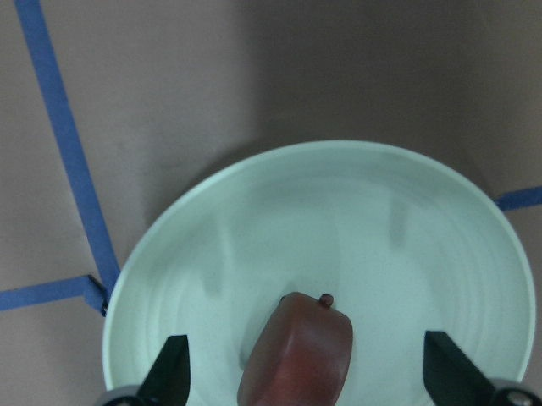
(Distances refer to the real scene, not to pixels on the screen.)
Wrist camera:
The point at 111,276 and the point at 271,386 sit about 9.6 cm from each other.
The point at 143,89 is at a depth of 17.5 cm.
The straight-line distance between the point at 57,379 and the point at 143,89 is 16.2 cm.
